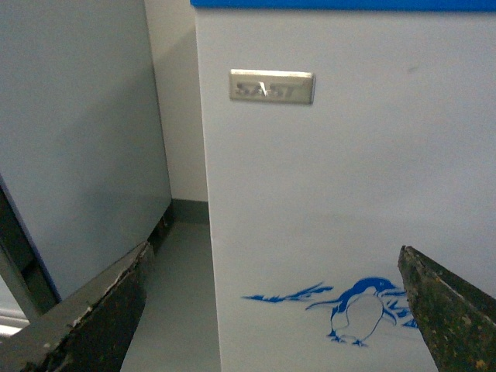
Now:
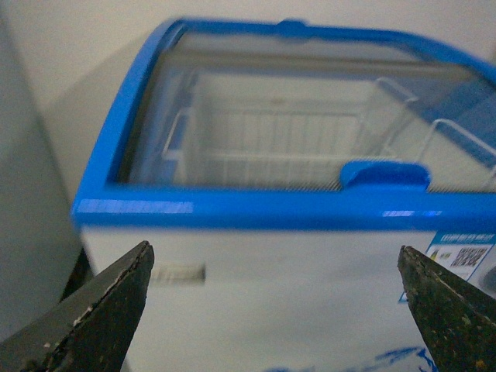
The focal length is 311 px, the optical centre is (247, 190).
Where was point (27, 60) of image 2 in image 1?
[159, 71]
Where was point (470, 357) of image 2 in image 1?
on the gripper
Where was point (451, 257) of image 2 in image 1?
out of view
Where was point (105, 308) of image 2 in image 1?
on the gripper
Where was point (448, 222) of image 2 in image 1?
out of view
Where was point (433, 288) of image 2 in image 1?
on the gripper
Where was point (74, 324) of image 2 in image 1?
on the gripper
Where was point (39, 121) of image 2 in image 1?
[160, 121]
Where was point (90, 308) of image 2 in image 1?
on the gripper
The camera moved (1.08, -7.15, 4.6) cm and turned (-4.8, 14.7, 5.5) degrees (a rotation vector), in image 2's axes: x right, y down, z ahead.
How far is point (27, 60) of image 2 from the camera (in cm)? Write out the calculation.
In image 1: (159, 71)
Lens distortion: small
Without the rotation = (159, 71) rotated by (4.8, -14.7, -5.5) degrees = (43, 38)
Disparity in y = 38 − 60 = -22 px
Pixels from centre = 38 − 190 = -152 px
Depth = (focal length × move down − pixels from centre × move ahead) / disparity = (311 × (-7.15) − (-152) × 4.6) / (-22) = (-2223.65 − (-699.2)) / (-22) = -1524.45 / (-22) = 69.3 cm
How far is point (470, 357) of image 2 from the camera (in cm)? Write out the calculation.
In image 1: it moves with the camera, so can't triangulate
Depth ≈ 7.2 cm
